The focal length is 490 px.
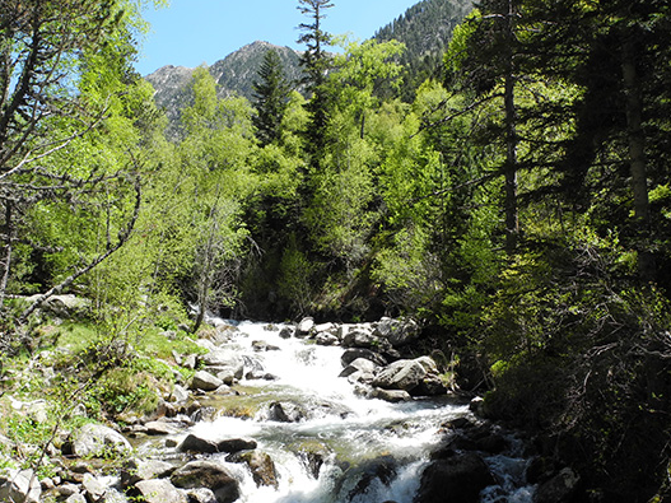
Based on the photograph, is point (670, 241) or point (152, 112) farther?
point (152, 112)

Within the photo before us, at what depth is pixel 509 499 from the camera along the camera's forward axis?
842cm

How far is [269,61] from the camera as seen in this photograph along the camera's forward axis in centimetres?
3768

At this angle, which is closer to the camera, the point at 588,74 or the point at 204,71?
the point at 588,74

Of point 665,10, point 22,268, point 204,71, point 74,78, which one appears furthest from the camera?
point 204,71

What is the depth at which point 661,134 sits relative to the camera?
756cm

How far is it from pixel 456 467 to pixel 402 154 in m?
20.7

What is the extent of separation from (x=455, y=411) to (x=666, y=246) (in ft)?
26.4

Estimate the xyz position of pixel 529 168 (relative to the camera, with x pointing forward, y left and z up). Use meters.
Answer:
(8.61, -3.29, 1.41)

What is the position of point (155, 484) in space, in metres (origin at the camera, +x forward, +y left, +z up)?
(7.88, 2.95, -3.83)

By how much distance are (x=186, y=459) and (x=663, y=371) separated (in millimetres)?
8283

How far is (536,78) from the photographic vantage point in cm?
997

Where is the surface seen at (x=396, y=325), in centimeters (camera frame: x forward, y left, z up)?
(1946, -237, -290)

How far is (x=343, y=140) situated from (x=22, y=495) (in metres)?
25.1

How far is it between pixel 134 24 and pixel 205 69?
42.9ft

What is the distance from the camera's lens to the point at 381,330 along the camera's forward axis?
2034 cm

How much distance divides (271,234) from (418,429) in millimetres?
22577

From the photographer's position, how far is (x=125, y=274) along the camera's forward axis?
12.2 m

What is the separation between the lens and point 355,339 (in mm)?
20067

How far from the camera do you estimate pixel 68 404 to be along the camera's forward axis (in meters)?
4.63

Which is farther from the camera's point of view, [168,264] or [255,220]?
[255,220]

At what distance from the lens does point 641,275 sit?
698 cm

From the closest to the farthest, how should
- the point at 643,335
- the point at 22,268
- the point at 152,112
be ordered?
the point at 643,335
the point at 22,268
the point at 152,112
